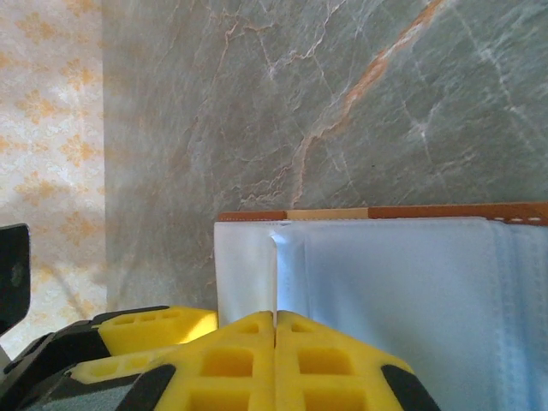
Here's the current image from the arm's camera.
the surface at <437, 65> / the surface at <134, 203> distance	0.34 m
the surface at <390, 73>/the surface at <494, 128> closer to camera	The surface at <494, 128>
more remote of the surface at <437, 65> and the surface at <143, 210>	The surface at <143, 210>
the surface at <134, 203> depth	0.36 m
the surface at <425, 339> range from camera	0.08 m
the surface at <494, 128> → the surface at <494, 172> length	0.01 m
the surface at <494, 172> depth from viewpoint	0.07 m
